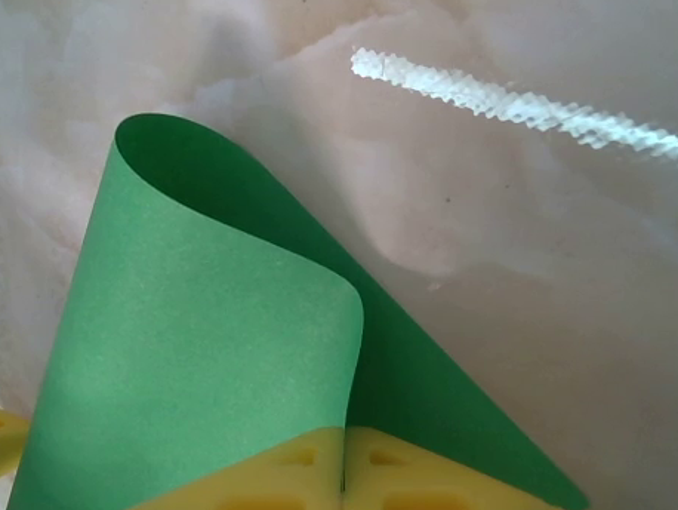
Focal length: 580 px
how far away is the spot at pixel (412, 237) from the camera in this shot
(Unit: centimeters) 8.6 cm.
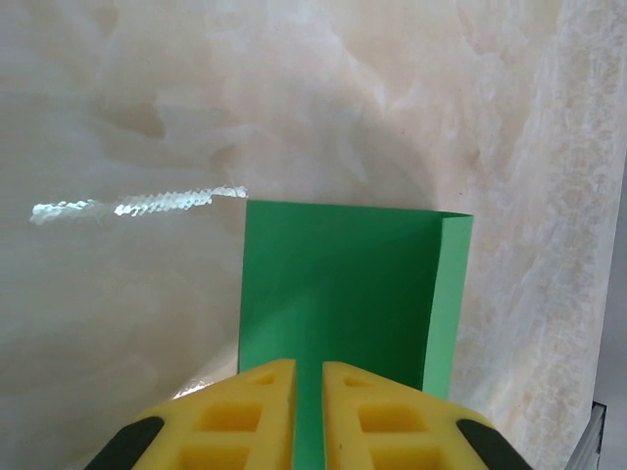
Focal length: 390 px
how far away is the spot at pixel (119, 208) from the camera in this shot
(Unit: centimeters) 7.8 cm.
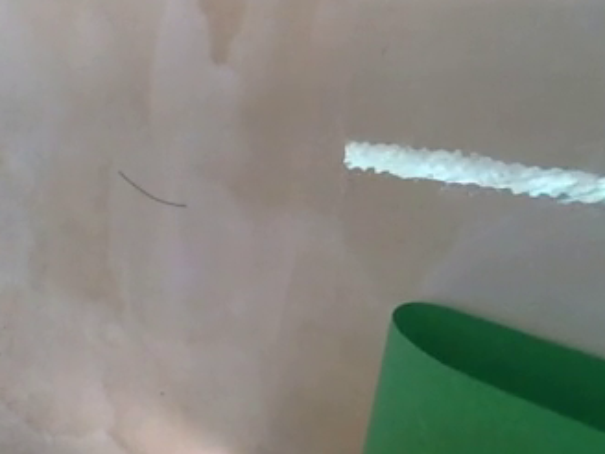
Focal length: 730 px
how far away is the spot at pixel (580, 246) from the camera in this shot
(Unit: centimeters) 7.1 cm.
